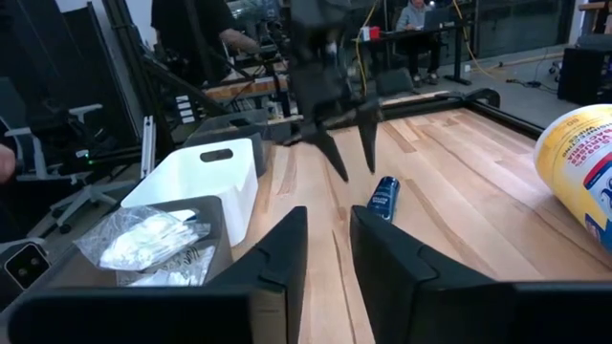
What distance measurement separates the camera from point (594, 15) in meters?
3.063

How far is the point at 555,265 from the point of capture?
28.3cm

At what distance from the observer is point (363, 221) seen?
0.305 ft

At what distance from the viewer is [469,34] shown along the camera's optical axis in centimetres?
421.8

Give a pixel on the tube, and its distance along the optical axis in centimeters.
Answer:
(384,198), 39.2 centimeters

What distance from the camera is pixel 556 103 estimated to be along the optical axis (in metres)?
3.001

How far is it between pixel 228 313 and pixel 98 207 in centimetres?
330.5

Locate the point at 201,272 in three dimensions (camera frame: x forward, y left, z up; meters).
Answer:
(0.296, 0.099, -0.095)

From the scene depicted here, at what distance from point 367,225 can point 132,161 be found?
87.0cm

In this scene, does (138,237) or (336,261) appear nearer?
(138,237)

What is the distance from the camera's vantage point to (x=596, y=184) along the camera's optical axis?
259 mm

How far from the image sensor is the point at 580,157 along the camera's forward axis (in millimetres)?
285

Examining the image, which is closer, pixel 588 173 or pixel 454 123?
pixel 588 173

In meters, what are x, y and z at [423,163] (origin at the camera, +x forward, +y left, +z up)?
(0.511, -0.193, 0.015)

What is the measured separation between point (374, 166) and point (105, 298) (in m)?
0.368

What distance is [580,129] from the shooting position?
30.2 centimetres

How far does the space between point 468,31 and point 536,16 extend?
93.1 centimetres

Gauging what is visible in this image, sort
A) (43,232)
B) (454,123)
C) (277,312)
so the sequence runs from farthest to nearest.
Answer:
(43,232) → (454,123) → (277,312)
